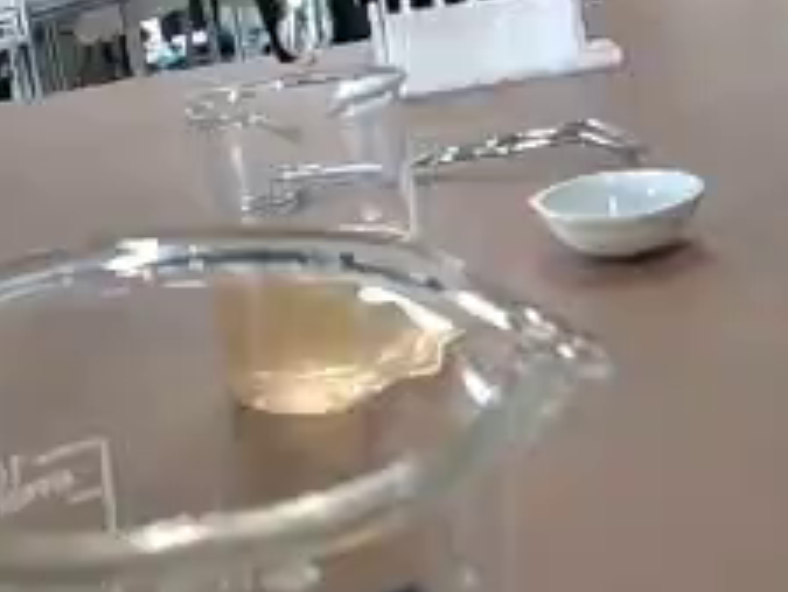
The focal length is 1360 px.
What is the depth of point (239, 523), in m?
0.094
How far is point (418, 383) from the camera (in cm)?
12.5
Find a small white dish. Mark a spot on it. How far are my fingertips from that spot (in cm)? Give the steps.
Where the fingertips would meet: at (256, 586), depth: about 15.6 cm
Small white dish: at (618, 211), depth: about 54.6 cm
Ahead = object depth - fingertip depth = 54.6 - 15.6 = 39.0 cm
Right of the fingertips: about 12.4 cm
Down from the fingertips: about -1.4 cm
Total distance = sqrt(ahead^2 + right^2 + down^2) = sqrt(39.0^2 + 12.4^2 + (-1.4)^2) = 40.9 cm
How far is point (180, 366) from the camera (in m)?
0.135
